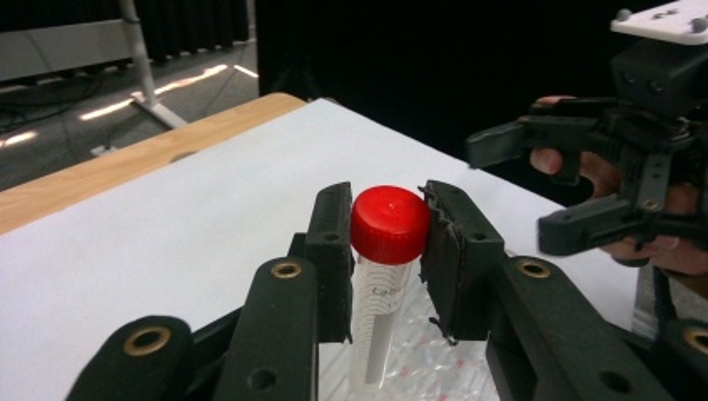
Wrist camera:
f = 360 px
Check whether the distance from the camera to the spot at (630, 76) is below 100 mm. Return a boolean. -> false
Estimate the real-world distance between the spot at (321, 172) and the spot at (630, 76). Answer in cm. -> 32.6 cm
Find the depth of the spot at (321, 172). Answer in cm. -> 46.1 cm
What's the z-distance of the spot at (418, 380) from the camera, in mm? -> 272 mm
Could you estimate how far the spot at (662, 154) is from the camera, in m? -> 0.186 m
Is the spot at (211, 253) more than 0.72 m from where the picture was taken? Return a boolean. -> false
